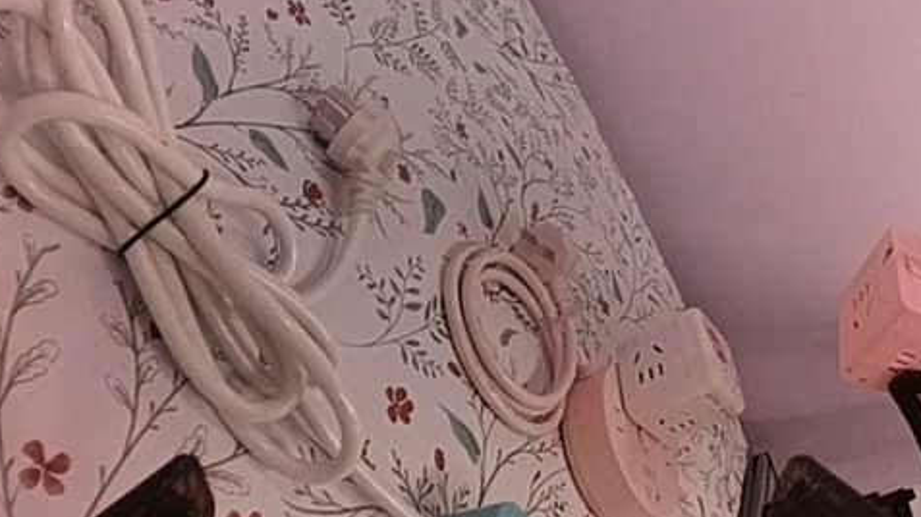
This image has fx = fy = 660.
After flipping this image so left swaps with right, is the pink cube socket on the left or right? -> left
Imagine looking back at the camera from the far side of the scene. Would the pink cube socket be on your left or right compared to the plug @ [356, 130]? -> left
